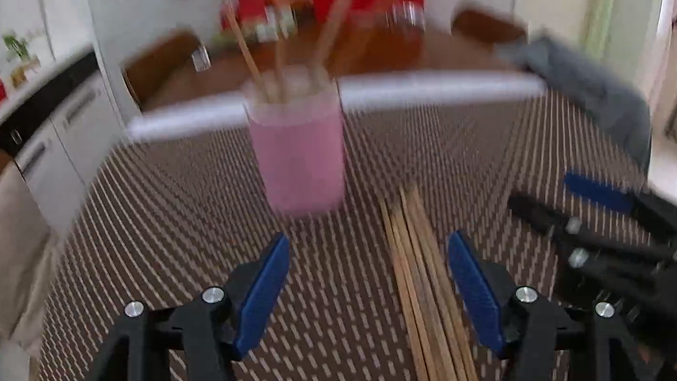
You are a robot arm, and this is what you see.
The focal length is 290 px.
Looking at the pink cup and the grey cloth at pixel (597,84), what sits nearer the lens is the pink cup.
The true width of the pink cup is 8 cm.
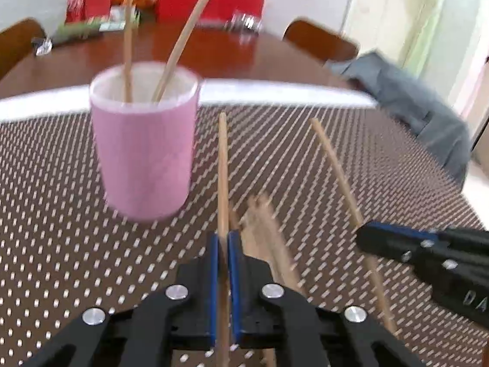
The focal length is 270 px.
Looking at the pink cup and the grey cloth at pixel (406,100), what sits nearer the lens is the pink cup.
